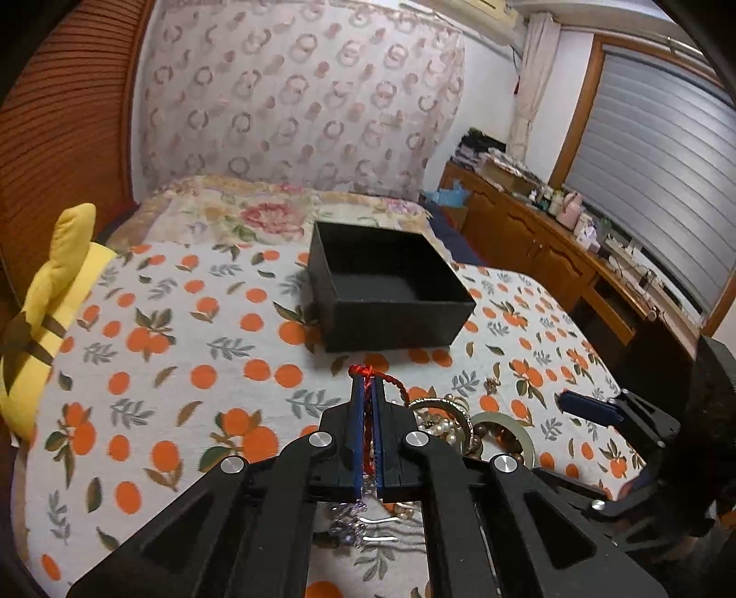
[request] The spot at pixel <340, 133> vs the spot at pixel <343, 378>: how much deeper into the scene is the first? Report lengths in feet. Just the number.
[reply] 4.9
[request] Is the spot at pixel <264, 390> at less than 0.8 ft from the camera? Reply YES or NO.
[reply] YES.
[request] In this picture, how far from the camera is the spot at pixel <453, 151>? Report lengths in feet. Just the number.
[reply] 6.6
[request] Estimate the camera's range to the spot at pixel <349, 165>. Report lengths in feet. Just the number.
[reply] 6.3
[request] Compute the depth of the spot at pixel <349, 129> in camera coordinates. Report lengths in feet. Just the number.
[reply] 5.6
